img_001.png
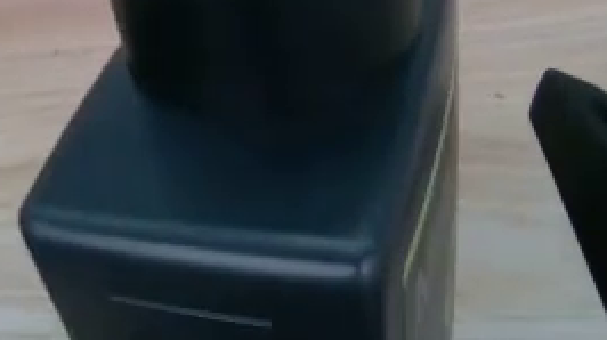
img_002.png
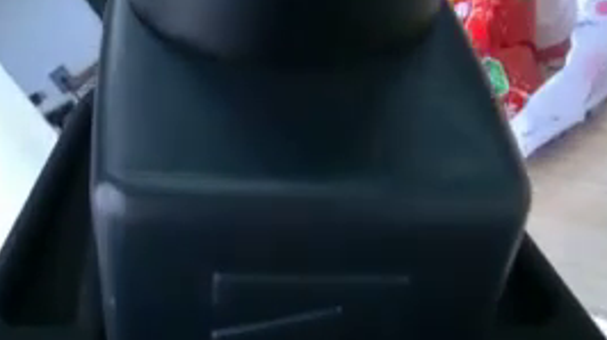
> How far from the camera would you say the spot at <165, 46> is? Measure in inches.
2.8 in
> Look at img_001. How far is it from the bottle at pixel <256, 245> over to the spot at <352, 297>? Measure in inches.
0.4 in
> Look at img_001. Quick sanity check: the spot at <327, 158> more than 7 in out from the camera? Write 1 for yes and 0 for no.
0
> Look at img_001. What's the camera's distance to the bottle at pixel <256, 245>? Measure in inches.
2.6 in
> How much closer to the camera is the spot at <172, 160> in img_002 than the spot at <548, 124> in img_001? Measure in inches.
2.6 in
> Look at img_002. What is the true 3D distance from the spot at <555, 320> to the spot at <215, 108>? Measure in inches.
1.9 in
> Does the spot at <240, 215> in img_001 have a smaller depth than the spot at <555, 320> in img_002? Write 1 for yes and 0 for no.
1
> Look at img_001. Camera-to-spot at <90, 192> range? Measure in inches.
2.8 in
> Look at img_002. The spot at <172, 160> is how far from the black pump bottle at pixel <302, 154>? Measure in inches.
0.4 in
